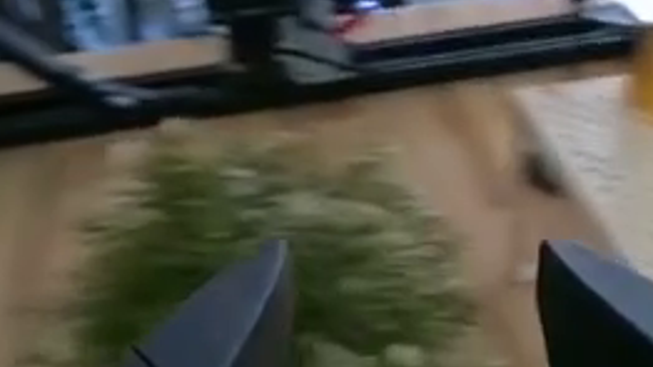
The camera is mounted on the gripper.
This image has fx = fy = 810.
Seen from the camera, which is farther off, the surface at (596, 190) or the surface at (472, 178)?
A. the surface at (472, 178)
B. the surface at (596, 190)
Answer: A
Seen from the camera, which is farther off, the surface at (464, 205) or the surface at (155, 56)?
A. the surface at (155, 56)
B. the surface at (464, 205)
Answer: A
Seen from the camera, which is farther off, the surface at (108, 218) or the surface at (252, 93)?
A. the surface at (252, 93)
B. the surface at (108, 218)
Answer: A
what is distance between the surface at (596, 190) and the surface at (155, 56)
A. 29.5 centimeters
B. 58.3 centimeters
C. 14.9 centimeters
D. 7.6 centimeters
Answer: B
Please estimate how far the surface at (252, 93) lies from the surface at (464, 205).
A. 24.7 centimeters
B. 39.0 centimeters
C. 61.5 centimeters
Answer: A
